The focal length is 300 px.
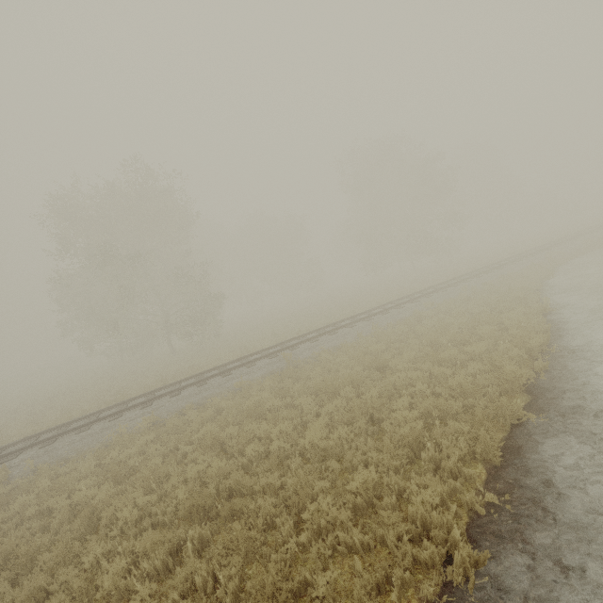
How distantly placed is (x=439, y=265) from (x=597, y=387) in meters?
33.2

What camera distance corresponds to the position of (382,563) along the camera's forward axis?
4.06 m

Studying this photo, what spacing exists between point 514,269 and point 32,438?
95.5 ft

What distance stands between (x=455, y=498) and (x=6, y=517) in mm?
11298

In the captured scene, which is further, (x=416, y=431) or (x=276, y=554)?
(x=416, y=431)

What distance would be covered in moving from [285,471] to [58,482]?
7807 millimetres

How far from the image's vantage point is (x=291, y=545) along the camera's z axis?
189 inches

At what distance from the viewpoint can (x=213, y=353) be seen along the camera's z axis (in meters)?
22.8

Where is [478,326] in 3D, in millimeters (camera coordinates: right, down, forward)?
(7242, 1024, 12359)

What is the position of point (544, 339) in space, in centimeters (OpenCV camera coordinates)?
(768, 121, 954)

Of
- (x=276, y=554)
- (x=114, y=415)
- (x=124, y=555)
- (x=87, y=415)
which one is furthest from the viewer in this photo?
(x=87, y=415)

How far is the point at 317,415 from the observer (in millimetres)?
9328

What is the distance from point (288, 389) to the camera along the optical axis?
1083 centimetres

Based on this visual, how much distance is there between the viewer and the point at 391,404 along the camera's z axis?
8.19 m

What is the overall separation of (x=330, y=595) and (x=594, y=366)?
864 centimetres

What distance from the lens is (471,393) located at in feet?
24.7

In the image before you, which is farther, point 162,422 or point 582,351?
point 162,422

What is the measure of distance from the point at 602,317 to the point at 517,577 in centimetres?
1111

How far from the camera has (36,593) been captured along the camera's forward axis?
17.4ft

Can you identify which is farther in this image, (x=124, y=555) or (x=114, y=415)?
(x=114, y=415)

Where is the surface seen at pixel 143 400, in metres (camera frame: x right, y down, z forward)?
(-7.10, 4.47, 13.56)

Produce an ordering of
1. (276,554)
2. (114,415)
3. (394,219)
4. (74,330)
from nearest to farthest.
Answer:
1. (276,554)
2. (114,415)
3. (74,330)
4. (394,219)

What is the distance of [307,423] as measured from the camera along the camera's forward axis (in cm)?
894
